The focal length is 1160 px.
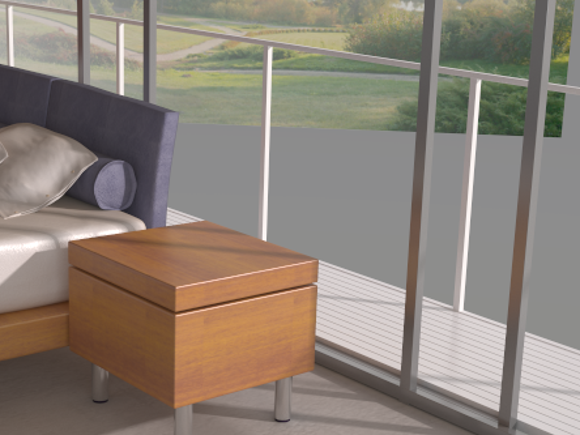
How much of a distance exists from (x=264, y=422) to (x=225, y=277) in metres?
0.62

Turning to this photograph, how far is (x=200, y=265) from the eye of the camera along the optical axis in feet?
12.0

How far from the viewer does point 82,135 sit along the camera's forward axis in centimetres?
466

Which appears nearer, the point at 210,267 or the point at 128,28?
the point at 210,267

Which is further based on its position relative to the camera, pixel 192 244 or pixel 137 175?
pixel 137 175

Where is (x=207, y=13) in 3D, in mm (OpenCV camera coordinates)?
(-1696, -4194, 24127)

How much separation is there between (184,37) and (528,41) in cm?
718

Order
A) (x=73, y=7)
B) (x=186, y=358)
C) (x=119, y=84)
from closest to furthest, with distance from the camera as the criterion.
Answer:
(x=186, y=358), (x=119, y=84), (x=73, y=7)

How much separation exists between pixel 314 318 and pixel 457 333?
99 centimetres

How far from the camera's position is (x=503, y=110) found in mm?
24617

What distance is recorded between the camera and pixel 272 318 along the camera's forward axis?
3.69 m

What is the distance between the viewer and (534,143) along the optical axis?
3.53 meters

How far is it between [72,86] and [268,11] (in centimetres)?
1974

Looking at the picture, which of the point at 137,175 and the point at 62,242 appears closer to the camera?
the point at 62,242

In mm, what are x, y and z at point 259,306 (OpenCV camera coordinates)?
(-95, 280, 3648)

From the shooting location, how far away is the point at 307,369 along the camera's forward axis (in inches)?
151

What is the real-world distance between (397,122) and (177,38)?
494cm

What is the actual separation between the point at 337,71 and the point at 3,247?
20891mm

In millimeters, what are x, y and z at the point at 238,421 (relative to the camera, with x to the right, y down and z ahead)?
(-172, 683, 3877)

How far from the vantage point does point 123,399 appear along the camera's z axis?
4036mm

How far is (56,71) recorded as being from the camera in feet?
80.1

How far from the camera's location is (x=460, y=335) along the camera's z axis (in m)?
4.58

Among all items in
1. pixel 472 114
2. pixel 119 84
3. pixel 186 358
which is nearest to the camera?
pixel 186 358
